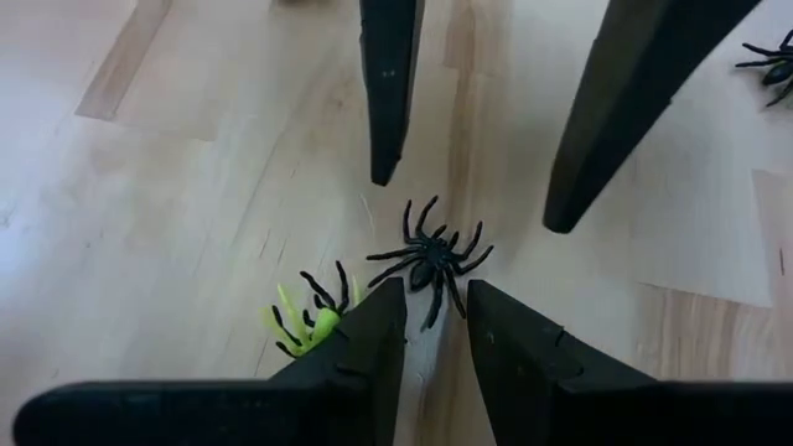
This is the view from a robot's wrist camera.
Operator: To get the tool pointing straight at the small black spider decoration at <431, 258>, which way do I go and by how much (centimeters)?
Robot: I'd say 0.1 cm left and 0.8 cm up.
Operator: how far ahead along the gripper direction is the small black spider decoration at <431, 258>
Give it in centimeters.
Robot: Close to 0.8 cm.
